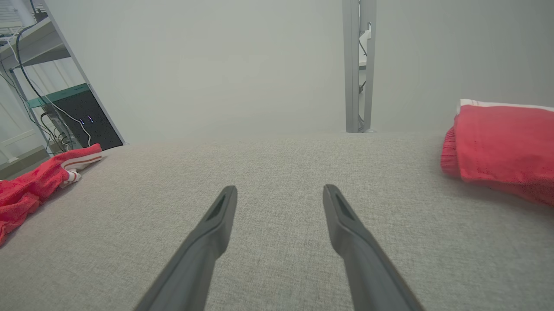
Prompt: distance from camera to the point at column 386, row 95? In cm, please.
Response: About 55.0 cm.

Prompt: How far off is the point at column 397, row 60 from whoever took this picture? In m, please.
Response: About 0.498 m.

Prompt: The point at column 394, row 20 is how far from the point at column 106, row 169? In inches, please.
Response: About 26.3 in.

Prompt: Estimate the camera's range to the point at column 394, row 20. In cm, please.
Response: About 45.8 cm.

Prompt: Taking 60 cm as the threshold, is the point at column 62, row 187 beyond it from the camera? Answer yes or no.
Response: No.

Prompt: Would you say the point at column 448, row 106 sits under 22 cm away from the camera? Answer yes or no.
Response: No.

